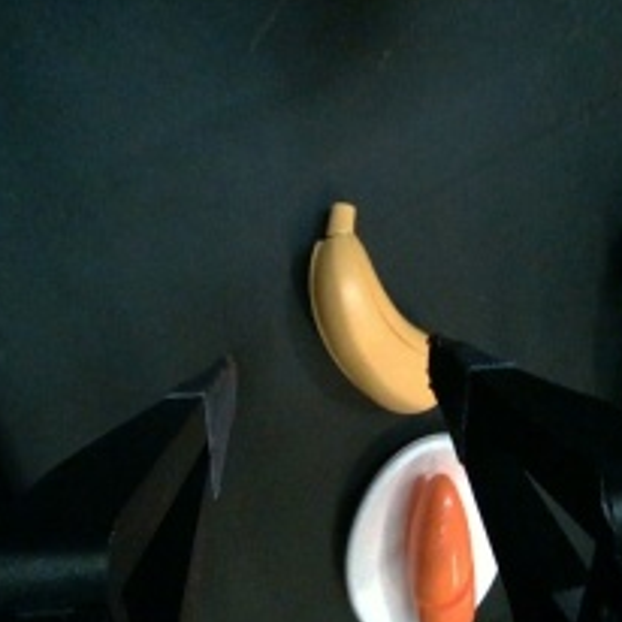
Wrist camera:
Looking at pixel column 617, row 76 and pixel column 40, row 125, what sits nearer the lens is pixel column 40, row 125.
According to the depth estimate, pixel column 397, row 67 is 213 mm from the camera.
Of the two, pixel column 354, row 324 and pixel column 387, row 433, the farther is pixel column 387, row 433.
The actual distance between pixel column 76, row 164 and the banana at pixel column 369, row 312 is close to 134 mm.
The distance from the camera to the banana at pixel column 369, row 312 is 210 mm.
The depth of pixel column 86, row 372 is 217 mm.
